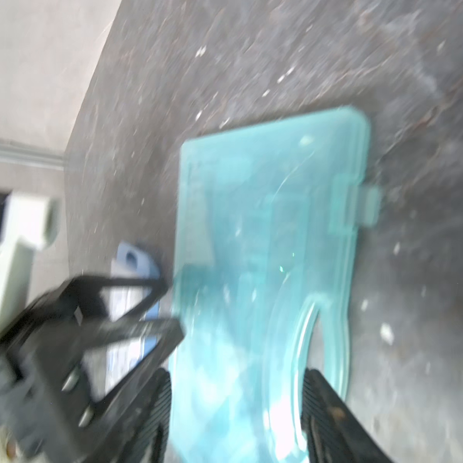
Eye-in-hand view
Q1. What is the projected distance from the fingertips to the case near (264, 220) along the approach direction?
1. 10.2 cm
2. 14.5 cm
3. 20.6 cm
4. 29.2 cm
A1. 1

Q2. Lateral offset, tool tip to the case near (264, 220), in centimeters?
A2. 1.5 cm to the right

